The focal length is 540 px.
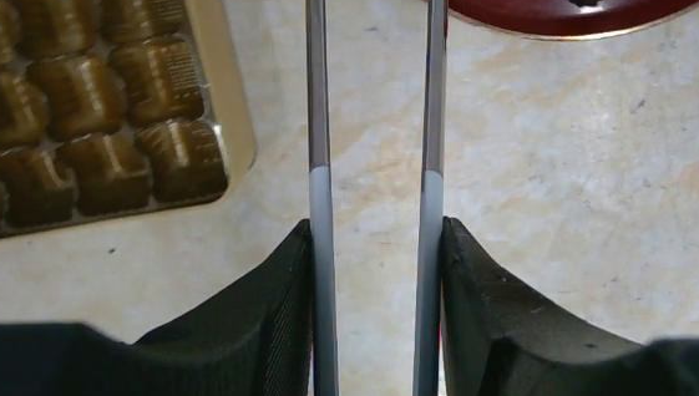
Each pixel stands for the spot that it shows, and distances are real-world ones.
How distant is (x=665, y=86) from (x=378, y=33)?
0.587 feet

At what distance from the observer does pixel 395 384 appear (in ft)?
1.297

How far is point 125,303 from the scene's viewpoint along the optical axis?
1.249 feet

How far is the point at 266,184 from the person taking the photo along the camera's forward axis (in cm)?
34.6

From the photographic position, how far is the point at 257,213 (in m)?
0.353

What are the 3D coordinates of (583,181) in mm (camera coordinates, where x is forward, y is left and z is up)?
(336, -150, 11)

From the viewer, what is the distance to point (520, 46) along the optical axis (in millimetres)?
309

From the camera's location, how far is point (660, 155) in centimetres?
32.8

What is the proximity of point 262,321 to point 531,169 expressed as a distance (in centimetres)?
28.7

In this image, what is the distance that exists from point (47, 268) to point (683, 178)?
0.422 m

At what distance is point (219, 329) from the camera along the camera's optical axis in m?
0.078

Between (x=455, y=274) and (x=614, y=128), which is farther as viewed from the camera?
(x=614, y=128)

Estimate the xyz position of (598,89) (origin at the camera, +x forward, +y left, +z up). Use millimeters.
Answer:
(316, -152, 66)

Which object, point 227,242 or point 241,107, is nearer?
point 241,107

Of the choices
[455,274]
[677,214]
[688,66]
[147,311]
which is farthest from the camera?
[147,311]

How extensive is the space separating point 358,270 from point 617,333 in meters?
0.188

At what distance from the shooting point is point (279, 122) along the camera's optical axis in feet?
1.089

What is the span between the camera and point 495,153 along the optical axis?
333 millimetres

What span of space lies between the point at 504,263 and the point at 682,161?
0.131 m

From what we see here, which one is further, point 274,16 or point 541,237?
point 541,237

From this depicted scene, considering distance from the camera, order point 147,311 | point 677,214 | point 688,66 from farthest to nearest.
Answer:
point 147,311, point 677,214, point 688,66

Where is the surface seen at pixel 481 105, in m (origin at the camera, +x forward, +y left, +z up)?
(0.322, -0.081, 0.057)

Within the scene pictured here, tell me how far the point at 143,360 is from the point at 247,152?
28.0cm
